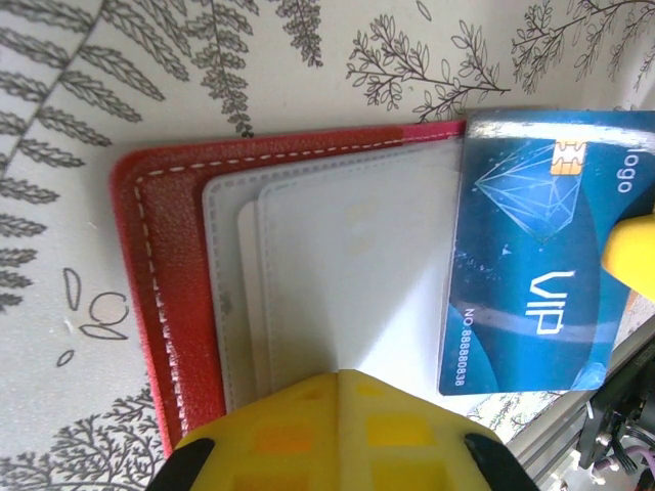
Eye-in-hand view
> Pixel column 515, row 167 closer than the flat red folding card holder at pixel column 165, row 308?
nope
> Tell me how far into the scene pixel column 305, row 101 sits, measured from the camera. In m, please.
0.075
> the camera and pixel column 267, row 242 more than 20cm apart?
nope
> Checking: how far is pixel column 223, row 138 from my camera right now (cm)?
6.8
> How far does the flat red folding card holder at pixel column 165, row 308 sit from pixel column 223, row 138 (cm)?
3.1
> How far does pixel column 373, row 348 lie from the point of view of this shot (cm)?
10.4
